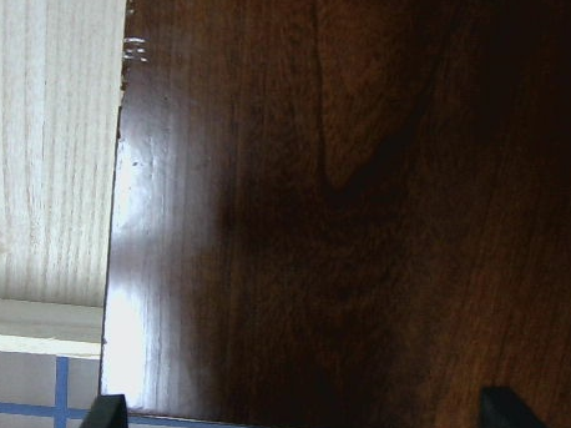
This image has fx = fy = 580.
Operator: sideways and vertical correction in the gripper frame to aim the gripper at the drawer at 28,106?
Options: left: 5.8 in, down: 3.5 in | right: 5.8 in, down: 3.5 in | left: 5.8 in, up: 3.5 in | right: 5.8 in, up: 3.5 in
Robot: left: 5.8 in, up: 3.5 in
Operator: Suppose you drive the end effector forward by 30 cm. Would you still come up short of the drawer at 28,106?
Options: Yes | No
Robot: No
